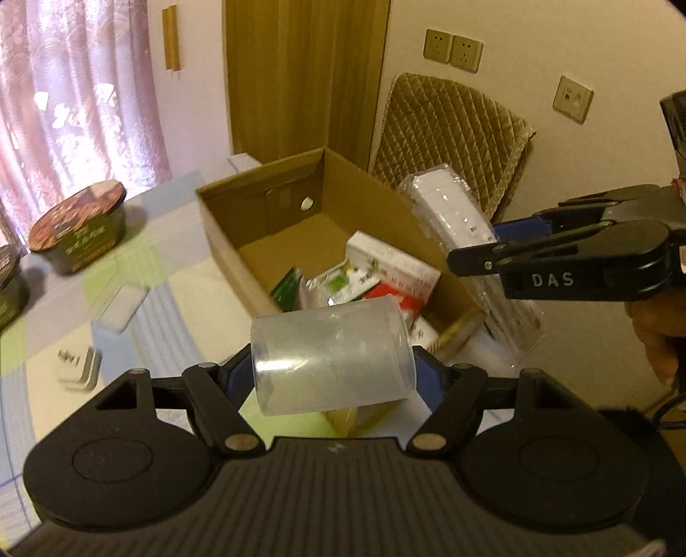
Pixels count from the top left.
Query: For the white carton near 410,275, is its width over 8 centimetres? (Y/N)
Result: N.
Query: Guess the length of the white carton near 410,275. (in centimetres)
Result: 12.4 centimetres.
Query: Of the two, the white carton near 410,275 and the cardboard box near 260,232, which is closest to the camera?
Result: The white carton.
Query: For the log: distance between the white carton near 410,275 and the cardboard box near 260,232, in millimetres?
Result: 248 millimetres.
